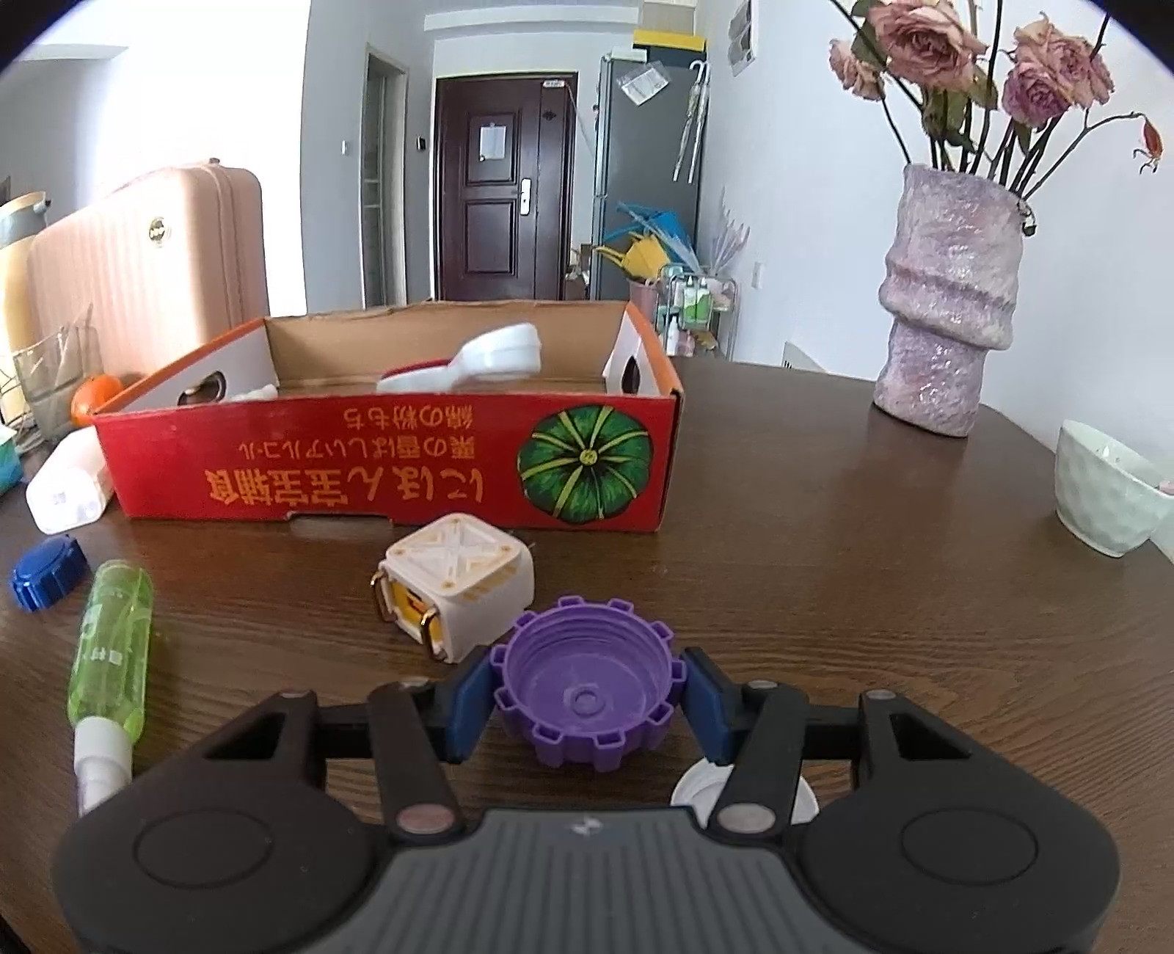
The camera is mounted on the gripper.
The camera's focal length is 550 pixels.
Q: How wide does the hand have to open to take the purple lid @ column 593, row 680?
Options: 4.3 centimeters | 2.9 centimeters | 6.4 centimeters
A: 4.3 centimeters
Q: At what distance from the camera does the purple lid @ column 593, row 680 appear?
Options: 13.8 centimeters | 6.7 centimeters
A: 13.8 centimeters
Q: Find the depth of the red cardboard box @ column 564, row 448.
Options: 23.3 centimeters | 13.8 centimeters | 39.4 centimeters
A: 23.3 centimeters
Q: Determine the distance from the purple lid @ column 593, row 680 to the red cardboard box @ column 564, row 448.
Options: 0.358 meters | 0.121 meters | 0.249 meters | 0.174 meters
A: 0.121 meters
